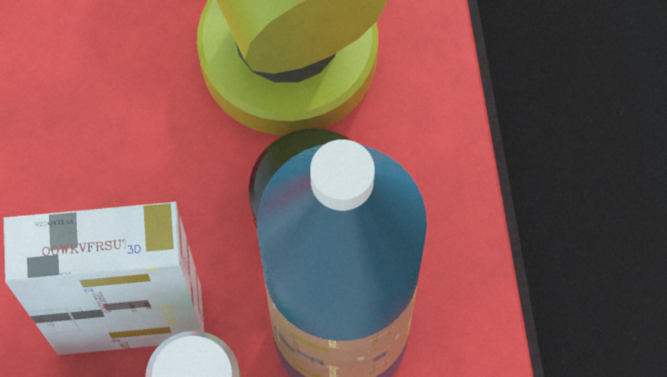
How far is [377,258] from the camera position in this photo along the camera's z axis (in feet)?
2.563

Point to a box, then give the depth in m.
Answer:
(105,276), 0.872 m

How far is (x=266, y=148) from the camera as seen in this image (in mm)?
1041

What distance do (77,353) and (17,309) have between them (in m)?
0.051

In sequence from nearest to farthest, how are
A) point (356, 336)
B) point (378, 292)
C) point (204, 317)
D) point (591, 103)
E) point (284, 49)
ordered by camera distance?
1. point (378, 292)
2. point (356, 336)
3. point (284, 49)
4. point (204, 317)
5. point (591, 103)

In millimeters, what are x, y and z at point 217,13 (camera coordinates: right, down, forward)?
(-79, -119, 1069)

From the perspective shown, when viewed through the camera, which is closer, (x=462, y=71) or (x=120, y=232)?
(x=120, y=232)

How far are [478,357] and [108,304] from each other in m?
0.252

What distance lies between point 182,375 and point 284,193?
15.4 centimetres

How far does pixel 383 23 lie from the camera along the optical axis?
1.105 meters

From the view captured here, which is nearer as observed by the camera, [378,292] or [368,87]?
[378,292]

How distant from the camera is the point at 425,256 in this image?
3.438ft

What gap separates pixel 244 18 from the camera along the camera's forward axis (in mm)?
927

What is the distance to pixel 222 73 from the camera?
1.054 meters

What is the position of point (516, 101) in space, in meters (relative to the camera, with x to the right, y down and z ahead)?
(0.197, -0.094, 1.694)

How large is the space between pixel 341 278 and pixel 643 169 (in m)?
0.442

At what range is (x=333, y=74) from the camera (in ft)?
3.458

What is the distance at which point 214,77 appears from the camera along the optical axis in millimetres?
1054
